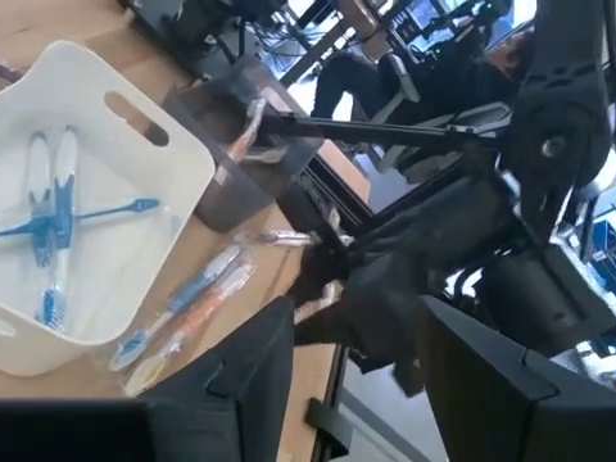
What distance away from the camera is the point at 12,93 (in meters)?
0.289

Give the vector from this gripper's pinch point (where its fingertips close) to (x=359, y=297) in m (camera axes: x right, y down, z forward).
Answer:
(0.018, 0.021, 0.150)

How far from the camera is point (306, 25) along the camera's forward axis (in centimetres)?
283.4

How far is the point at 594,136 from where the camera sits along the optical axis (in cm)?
22.9

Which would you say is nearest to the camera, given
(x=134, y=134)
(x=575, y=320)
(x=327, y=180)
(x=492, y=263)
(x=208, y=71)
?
(x=575, y=320)

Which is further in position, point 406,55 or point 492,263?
point 406,55

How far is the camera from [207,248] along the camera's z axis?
1.331ft

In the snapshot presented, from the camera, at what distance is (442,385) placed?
0.086 metres

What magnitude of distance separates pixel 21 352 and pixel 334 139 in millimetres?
409

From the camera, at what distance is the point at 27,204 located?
0.990 ft

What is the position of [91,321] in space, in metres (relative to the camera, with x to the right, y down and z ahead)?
(-0.148, 0.062, 0.288)

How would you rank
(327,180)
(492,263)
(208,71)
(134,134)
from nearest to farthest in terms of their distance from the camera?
(492,263)
(134,134)
(208,71)
(327,180)

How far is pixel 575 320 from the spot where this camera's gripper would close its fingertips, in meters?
0.187

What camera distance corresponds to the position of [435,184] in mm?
543

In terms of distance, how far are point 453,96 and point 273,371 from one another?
6.446 feet

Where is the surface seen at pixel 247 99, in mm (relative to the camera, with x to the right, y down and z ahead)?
(-73, -159, 507)

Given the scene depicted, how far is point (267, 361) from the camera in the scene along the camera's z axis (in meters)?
0.071

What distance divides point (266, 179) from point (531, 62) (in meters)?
0.309

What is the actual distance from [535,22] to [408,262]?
175mm

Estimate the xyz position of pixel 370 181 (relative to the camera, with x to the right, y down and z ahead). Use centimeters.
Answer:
(11.7, -9.3, 77.7)

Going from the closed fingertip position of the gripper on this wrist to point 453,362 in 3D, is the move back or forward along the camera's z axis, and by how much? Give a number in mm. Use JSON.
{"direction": "back", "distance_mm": 29}

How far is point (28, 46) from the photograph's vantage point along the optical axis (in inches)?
14.79

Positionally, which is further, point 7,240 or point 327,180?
point 327,180

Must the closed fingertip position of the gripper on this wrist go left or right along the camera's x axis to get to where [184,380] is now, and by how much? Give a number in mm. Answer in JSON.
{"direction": "left", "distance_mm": 33}

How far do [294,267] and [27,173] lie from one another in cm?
27.1

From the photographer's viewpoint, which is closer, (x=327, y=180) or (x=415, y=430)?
(x=327, y=180)
